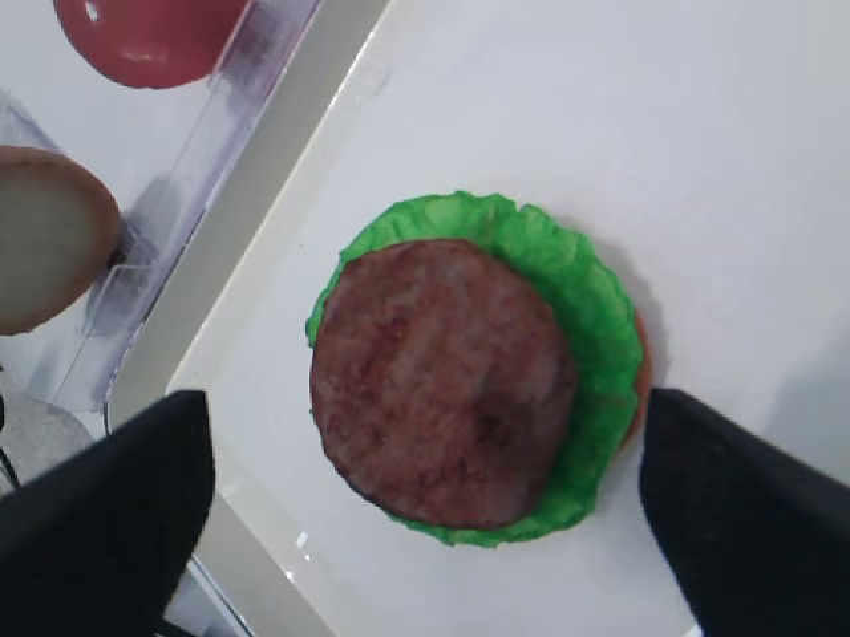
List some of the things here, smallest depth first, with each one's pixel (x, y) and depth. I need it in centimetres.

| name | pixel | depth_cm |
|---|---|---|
| brown meat patty | [444, 385] | 19.0 |
| green lettuce leaf | [590, 304] | 19.5 |
| red tomato | [156, 44] | 24.9 |
| clear plastic container | [166, 155] | 31.9 |

